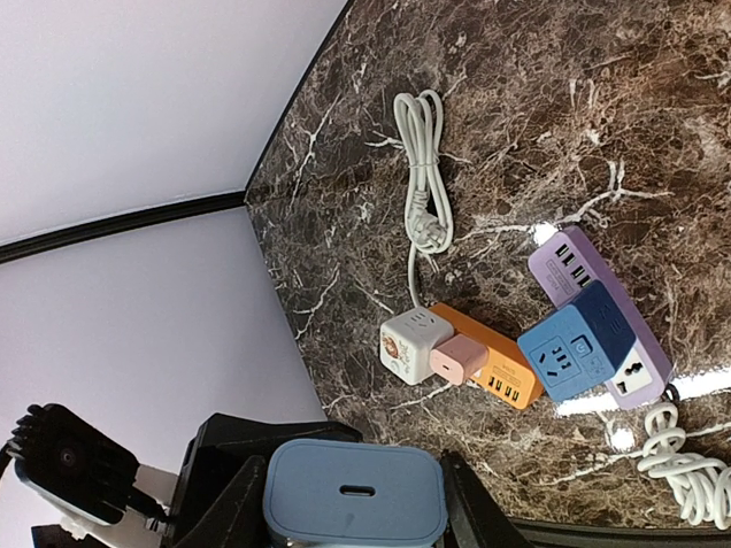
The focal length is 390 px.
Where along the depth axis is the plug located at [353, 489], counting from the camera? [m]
0.083 metres

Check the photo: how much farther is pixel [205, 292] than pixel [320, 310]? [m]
0.122 metres

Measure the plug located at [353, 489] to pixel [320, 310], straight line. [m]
0.628 metres

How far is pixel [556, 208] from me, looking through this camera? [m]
0.313 metres

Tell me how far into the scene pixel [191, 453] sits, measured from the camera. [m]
0.167 metres

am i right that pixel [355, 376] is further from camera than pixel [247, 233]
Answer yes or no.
no

